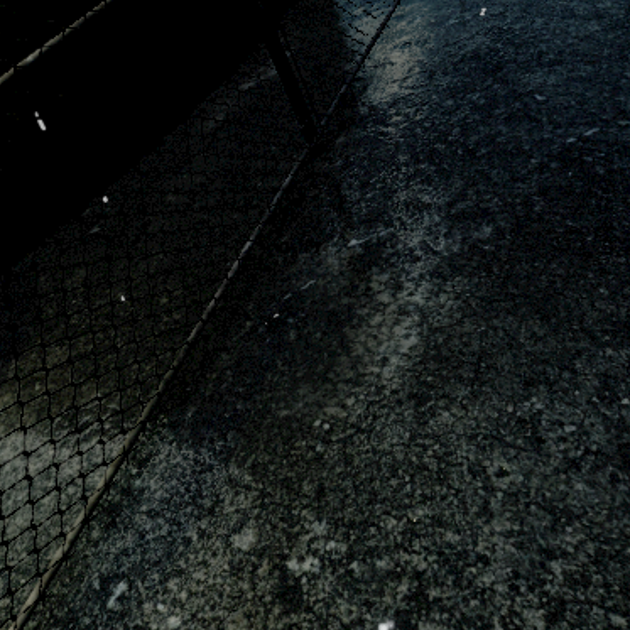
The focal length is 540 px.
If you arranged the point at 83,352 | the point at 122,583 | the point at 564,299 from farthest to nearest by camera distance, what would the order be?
the point at 83,352 → the point at 564,299 → the point at 122,583

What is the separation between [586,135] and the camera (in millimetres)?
2865

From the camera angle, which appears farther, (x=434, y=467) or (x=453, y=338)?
(x=453, y=338)

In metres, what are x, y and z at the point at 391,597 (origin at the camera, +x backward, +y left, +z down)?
(-1.70, -0.21, 0.81)

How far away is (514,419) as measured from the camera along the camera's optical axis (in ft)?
6.46

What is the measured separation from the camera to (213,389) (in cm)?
249

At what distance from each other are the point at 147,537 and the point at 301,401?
0.78 m

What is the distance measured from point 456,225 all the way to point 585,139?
2.82ft

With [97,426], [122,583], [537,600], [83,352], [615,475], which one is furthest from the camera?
[83,352]

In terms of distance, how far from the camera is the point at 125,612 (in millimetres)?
1932

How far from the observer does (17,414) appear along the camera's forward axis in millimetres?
2870

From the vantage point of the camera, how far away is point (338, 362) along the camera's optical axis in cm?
235

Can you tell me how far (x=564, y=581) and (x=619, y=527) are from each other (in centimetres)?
24

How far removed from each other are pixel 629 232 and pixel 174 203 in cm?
283

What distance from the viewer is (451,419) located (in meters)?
2.00

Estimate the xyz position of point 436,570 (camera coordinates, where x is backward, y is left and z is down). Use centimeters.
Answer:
(-172, -34, 73)

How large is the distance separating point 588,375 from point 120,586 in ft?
5.98

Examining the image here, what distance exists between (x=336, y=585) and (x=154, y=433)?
107 centimetres

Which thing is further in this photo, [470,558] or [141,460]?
[141,460]

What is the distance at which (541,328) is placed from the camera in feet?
7.15

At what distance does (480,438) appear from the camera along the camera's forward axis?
1.94 meters

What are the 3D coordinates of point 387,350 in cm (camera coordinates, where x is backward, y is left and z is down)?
(-230, -28, 13)

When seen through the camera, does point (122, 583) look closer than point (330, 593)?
No
